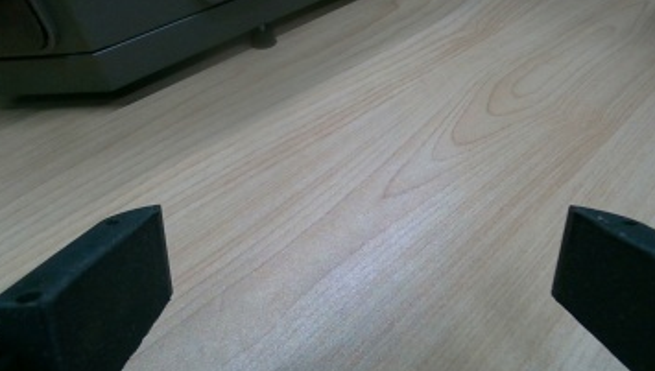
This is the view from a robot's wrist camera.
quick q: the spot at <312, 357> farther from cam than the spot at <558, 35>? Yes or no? no
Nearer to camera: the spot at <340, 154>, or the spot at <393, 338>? It's the spot at <393, 338>.
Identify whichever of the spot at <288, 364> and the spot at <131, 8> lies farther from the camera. The spot at <131, 8>, by depth.
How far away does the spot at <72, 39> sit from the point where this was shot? 7.5 inches.
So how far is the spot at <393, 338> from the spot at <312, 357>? My estimate is 1.1 inches.
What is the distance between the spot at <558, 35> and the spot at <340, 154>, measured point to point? It comes to 6.9 inches.
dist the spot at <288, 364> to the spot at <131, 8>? ~7.3 inches
